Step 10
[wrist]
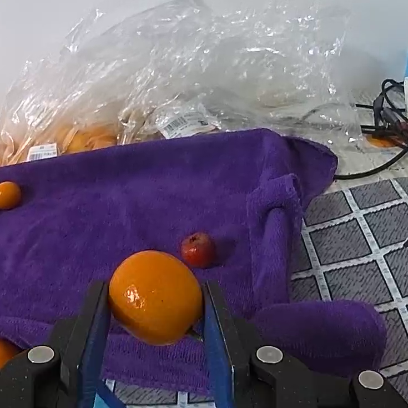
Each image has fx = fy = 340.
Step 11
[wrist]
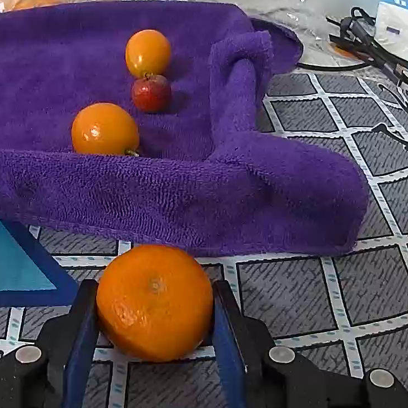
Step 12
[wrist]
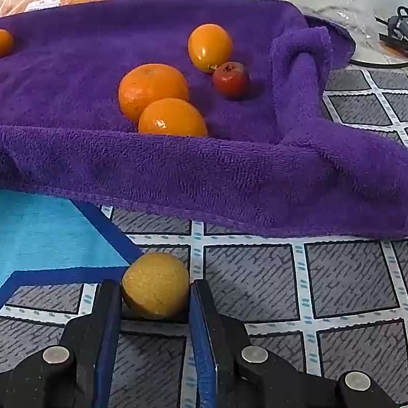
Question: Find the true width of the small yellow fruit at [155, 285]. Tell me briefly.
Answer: That'd be about 0.023 m.

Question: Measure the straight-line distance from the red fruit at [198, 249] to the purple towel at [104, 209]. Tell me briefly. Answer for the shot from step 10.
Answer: Around 0.124 m.

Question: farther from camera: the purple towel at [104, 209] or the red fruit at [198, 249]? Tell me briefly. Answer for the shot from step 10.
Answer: It's the purple towel.

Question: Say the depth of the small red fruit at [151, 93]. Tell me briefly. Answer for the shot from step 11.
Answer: Depth: 0.183 m.

